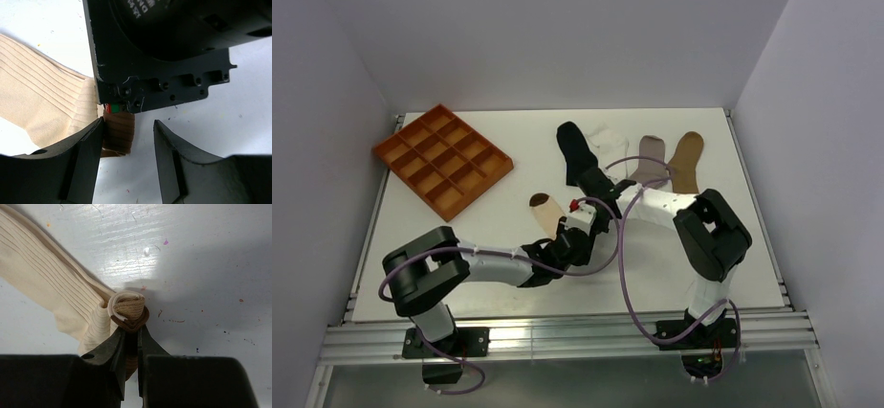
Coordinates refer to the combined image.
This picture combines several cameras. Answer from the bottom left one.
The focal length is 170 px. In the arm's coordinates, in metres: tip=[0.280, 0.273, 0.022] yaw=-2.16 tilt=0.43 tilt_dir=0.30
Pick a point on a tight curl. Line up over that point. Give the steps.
Tight curl: pixel (129, 312)
Where the gripper would land: (138, 317)
Offset right in the picture ≈ 0.001 m
Offset up in the picture ≈ 0.022 m
Picture right, in the arm's axes = (cos(yaw), sin(yaw)) = (cos(-2.16), sin(-2.16)) = (-0.556, -0.831)
Picture up, in the arm's axes = (-sin(yaw), cos(yaw)) = (0.831, -0.556)
Move = offset right × picture right + offset up × picture up = 0.001 × (-0.556, -0.831) + 0.022 × (0.831, -0.556) = (0.018, -0.013) m
Goal = tip + move = (0.280, 0.273) + (0.018, -0.013) = (0.298, 0.260) m
Distance to move = √(0.018² + (-0.013)²) = 0.022 m
Lined up to begin with (within 0.02 m)? 0.022 ≥ 0.02, so no
